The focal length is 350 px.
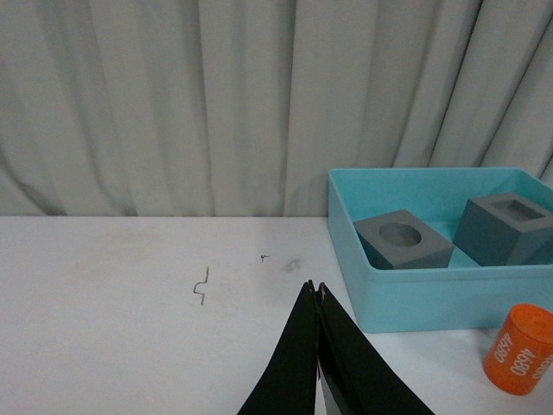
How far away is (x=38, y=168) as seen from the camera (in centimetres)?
54.5

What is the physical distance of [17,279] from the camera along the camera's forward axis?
472mm

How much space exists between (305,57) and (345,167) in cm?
18.1

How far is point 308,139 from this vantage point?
0.51m

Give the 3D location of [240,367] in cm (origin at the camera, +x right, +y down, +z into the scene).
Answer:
(-3.8, 16.3, 36.2)

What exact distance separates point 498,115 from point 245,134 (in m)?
0.37

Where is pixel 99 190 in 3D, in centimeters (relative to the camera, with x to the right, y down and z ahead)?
(-29.0, -3.6, 56.3)

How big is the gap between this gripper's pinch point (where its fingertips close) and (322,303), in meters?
0.01

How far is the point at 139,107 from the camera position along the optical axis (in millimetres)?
469

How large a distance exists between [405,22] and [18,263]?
62.9cm

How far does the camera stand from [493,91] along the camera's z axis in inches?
18.70

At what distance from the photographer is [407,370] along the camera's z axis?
360 mm

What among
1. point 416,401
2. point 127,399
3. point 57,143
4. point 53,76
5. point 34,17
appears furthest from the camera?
point 57,143

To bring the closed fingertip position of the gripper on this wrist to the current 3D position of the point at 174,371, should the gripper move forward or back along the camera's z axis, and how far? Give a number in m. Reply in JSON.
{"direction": "forward", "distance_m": 0.255}

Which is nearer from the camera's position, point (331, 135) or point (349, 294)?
point (349, 294)

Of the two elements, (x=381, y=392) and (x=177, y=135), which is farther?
(x=177, y=135)

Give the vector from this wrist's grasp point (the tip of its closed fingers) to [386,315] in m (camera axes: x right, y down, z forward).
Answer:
(0.113, 0.092, 0.277)

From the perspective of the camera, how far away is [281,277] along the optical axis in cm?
47.7

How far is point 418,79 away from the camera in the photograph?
0.47 meters

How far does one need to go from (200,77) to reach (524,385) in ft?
1.66

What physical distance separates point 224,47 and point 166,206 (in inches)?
10.95

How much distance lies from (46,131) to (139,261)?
229 millimetres

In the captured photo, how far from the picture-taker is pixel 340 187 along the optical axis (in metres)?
0.54

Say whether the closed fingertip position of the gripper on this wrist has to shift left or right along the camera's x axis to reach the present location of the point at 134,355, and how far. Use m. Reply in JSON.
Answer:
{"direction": "left", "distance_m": 0.163}

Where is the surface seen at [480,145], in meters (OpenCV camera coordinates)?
(0.317, -0.104, 0.531)

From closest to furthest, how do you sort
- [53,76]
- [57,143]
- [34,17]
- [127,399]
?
[127,399] → [34,17] → [53,76] → [57,143]

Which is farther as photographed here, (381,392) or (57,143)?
(57,143)
